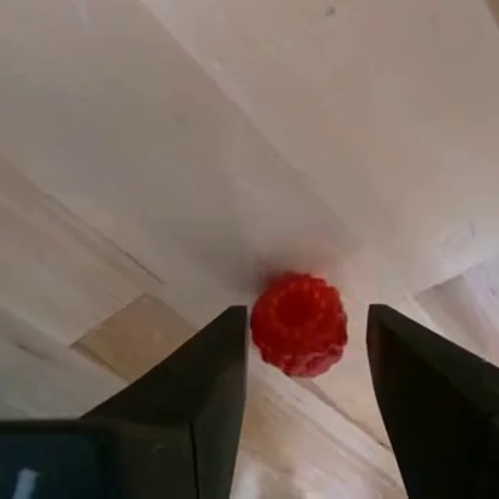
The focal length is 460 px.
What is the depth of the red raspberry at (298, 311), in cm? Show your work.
Physical size ≈ 2.5 cm
Edge pixels: (298, 274), (298, 376)
Size in the image = 376 − 274 = 102 px
Depth = focal length × physical size ÷ size in the image = 460 × 2.5 ÷ 102 = 11.3 cm
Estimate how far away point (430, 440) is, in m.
0.073
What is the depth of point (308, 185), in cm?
9.7
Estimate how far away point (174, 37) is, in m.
0.079
